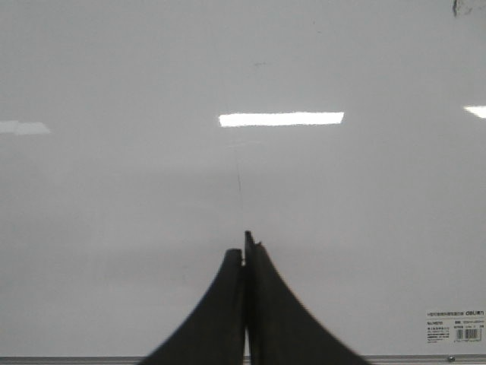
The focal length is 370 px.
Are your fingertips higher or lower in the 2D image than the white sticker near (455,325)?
higher
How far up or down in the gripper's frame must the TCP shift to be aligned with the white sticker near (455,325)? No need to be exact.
16 centimeters down
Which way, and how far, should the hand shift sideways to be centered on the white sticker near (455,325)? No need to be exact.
17 centimeters to the right
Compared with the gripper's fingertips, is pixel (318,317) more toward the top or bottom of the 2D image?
bottom
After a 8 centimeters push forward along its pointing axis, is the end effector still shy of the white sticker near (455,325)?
yes
